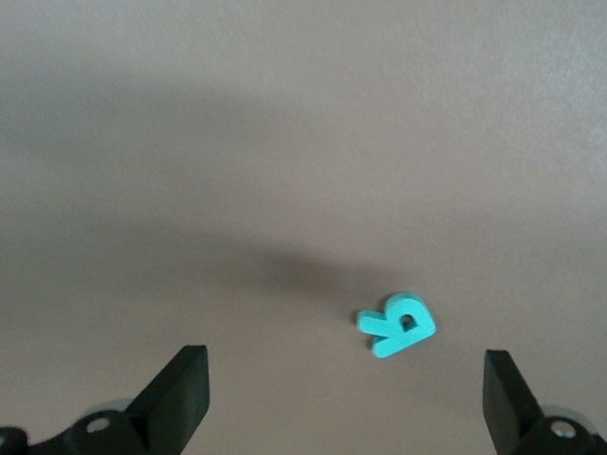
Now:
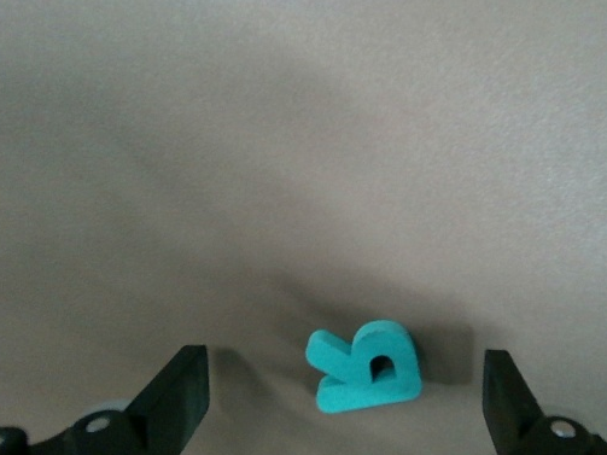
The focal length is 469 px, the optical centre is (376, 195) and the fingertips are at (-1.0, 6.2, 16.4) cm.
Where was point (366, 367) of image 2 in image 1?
[398, 324]
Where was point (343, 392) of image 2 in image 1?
[388, 343]
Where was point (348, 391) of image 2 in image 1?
[391, 342]
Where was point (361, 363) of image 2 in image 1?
[394, 323]
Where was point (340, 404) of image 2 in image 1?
[388, 350]
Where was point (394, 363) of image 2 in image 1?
[414, 317]
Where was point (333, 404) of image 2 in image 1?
[384, 351]
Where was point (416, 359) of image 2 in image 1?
[429, 311]
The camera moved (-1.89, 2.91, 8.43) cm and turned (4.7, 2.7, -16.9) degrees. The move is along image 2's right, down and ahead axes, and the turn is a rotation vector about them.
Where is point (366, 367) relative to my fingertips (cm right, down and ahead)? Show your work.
In image 1: (398, 324)
Lens distortion: small
With the camera's turn undone = (398, 324) rotated by (-4.7, -2.7, 16.9) degrees = (331, 364)
Disparity in x = 331 - 366 = -35 px
Pixels from centre = 331 - 376 = -45 px
Depth = (focal length * move right - pixels from centre * move ahead) / disparity = (469 * (-1.89) - (-45) * 8.43) / (-35) = (-886.41 - (-379.35)) / (-35) = -507.06 / (-35) = 14.5 cm
Right of the camera = (x - centre x) * depth / focal length = (366 - 376) * 14.5 / 469 = -0.3 cm
Down from the camera = (y - centre y) * depth / focal length = (367 - 195) * 14.5 / 469 = 5.3 cm
Offset = (right, down, depth) - fingertips = (-0.3, 5.3, 14.5) - (-1.0, 6.2, 16.4) = (0.7, -0.9, -1.9) cm
Between the fingers? maybe
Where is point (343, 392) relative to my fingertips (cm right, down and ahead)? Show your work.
In image 1: (388, 343)
Lens distortion: small
With the camera's turn undone = (388, 343) rotated by (-4.7, -2.7, 16.9) degrees = (316, 380)
Disparity in x = 316 - 343 = -27 px
Pixels from centre = 316 - 376 = -60 px
Depth = (focal length * move right - pixels from centre * move ahead) / disparity = (469 * (-1.89) - (-60) * 8.43) / (-27) = (-886.41 - (-505.8)) / (-27) = -380.61 / (-27) = 14.1 cm
Right of the camera = (x - centre x) * depth / focal length = (343 - 376) * 14.1 / 469 = -1.0 cm
Down from the camera = (y - centre y) * depth / focal length = (392 - 195) * 14.1 / 469 = 5.9 cm
Offset = (right, down, depth) - fingertips = (-1.0, 5.9, 14.1) - (-1.0, 6.2, 16.4) = (0.0, -0.3, -2.3) cm
Between the fingers? yes
